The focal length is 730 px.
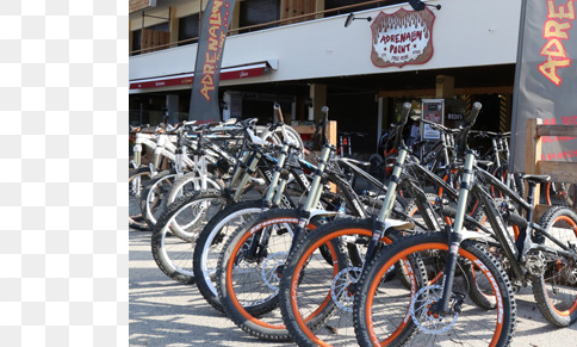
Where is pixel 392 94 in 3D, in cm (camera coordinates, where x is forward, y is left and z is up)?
(1599, -225, 169)

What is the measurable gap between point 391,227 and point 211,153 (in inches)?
130

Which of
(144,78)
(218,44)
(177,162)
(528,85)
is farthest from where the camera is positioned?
(144,78)

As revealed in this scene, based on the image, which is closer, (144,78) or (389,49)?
(389,49)

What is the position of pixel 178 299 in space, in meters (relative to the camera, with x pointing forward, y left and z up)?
(4.54, 0.69, -0.79)

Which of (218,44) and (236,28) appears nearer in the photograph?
(218,44)

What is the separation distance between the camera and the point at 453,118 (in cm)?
1373

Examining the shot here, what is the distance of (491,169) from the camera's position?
4.88m

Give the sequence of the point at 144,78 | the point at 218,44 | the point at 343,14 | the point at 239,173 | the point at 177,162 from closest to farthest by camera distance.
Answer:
the point at 239,173 < the point at 177,162 < the point at 218,44 < the point at 343,14 < the point at 144,78

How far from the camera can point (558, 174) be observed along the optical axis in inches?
209

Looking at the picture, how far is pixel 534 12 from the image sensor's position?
5.56 metres

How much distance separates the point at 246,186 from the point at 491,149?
14.4 feet

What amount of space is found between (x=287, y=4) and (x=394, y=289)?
12697mm

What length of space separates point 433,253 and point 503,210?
785 millimetres

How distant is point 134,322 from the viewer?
3989 mm

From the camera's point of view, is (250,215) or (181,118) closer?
(250,215)

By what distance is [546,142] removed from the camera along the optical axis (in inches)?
212

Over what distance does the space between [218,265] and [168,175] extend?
3315 millimetres

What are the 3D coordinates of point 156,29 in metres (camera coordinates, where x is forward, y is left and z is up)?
(21.68, 3.87, 4.22)

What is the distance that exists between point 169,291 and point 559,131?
2892 mm

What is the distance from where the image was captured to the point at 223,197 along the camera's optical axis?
4.43 meters

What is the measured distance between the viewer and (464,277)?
3.62 meters

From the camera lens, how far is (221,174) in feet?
21.4
